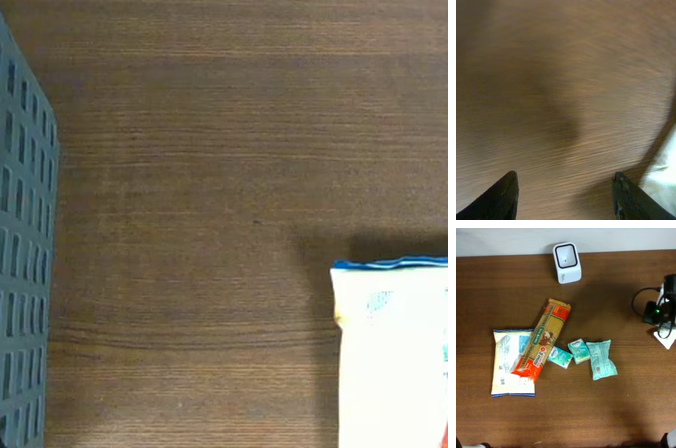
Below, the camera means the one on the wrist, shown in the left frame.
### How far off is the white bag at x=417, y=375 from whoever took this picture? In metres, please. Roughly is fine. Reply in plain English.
Measured from the camera, the white bag at x=417, y=375 is 0.37 metres away.

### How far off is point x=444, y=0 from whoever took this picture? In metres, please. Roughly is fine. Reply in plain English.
Measured from the camera, point x=444, y=0 is 0.47 metres away.

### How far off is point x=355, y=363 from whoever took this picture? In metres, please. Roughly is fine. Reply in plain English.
Measured from the camera, point x=355, y=363 is 0.37 metres away.

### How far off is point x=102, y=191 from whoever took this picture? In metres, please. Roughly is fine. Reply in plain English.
Measured from the camera, point x=102, y=191 is 0.44 metres away.

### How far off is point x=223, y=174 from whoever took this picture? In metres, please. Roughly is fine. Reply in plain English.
Measured from the camera, point x=223, y=174 is 0.44 metres away.

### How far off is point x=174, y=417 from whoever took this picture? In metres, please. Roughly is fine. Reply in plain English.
Measured from the camera, point x=174, y=417 is 0.40 metres away.

